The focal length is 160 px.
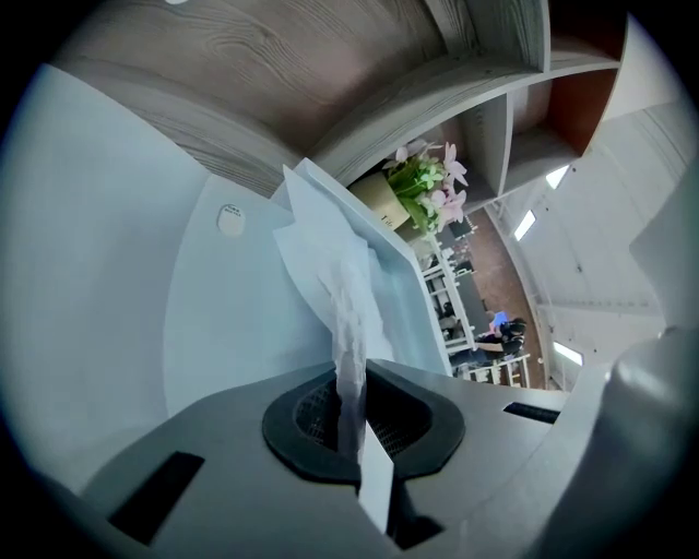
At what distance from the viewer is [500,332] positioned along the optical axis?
6.516 feet

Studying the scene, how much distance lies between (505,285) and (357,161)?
5391mm

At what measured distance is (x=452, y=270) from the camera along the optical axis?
221.1cm

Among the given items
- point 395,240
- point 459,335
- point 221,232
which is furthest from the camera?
point 459,335

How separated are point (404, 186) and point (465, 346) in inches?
100.92

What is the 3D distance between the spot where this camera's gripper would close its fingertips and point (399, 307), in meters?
0.142

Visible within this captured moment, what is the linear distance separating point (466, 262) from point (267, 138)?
279.9cm

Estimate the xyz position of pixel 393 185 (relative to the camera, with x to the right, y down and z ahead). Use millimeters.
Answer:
(71, -165, 259)

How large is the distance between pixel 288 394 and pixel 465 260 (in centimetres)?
281.2

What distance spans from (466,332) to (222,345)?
8.161 feet

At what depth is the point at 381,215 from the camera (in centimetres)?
28.3

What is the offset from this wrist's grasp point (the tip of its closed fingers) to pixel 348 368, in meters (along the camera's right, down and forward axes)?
(-0.010, -0.003, -0.022)

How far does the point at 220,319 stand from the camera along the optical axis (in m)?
0.077

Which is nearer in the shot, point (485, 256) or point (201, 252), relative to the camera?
point (201, 252)

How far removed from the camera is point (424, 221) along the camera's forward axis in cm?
24.3

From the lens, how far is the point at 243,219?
107mm

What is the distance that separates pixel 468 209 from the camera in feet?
0.993

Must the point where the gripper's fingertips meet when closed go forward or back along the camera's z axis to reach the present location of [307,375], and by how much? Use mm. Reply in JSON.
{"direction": "back", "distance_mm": 28}

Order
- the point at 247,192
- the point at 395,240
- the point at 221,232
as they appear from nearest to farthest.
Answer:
1. the point at 221,232
2. the point at 247,192
3. the point at 395,240

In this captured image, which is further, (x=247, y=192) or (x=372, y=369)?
(x=247, y=192)

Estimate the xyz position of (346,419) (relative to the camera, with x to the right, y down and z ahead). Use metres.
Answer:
(-0.004, 0.084, 0.082)

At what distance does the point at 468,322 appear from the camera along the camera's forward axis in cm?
190.9

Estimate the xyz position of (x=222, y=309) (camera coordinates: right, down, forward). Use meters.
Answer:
(-0.075, 0.017, 0.080)

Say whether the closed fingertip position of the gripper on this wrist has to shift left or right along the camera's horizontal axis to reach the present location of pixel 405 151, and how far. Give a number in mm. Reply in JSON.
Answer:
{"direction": "right", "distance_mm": 71}

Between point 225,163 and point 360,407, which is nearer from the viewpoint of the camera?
point 360,407

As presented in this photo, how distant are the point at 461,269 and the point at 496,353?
1421 millimetres

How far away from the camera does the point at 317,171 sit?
0.402 feet
